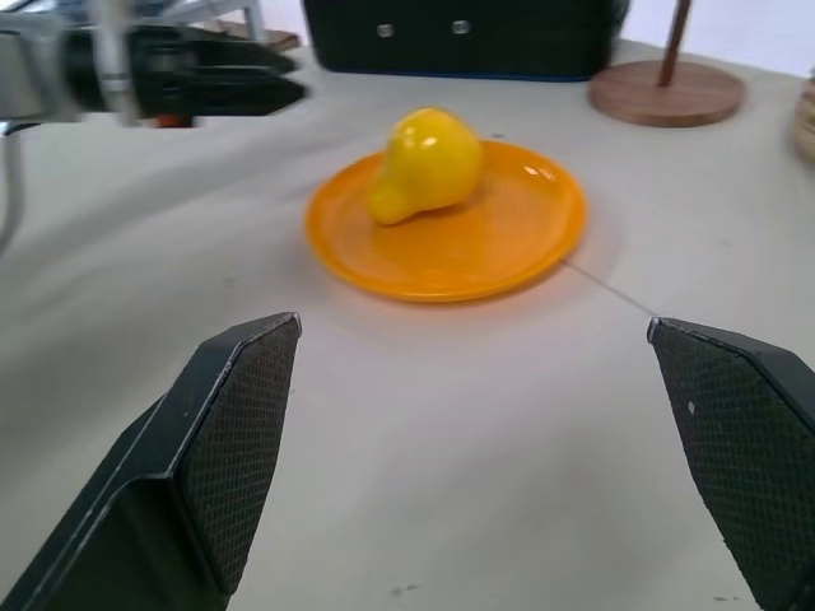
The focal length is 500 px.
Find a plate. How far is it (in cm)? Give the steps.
Position in the image: (481, 247)
Endpoints: (308, 239), (585, 208)
Span in the image = √((585 − 308)² + (239 − 208)²) = 279 px
Real span ≈ 18.9 cm
Depth = focal length × real span ÷ span in the image = 500 × 18.9 ÷ 279 = 33.9 cm
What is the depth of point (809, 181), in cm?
36.7
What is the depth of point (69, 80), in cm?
29.2
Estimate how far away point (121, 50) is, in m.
0.285
